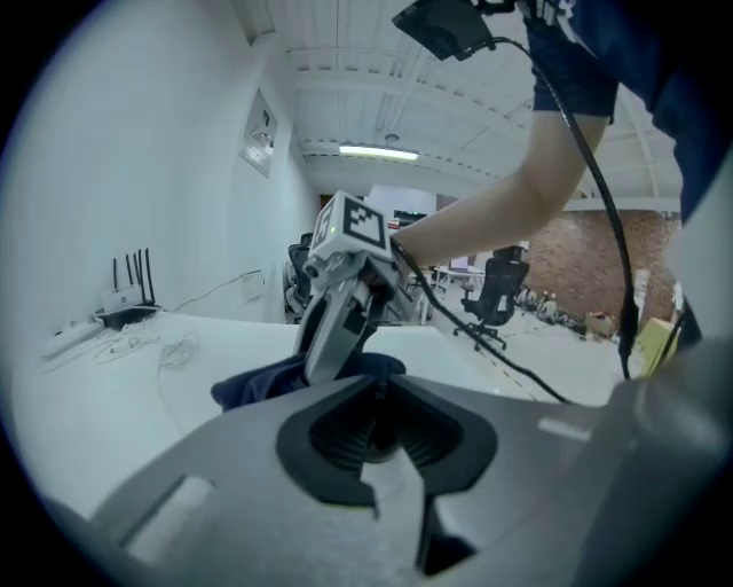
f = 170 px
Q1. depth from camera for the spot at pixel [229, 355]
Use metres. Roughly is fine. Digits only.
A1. 0.3

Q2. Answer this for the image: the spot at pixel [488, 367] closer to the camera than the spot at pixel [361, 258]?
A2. No

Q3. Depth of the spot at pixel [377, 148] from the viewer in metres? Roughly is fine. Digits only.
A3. 2.0

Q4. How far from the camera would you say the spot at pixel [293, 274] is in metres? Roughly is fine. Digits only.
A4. 1.9

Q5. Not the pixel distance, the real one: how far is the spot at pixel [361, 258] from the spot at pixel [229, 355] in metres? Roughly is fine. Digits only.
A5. 0.3

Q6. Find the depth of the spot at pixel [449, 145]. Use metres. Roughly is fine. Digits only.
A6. 2.3

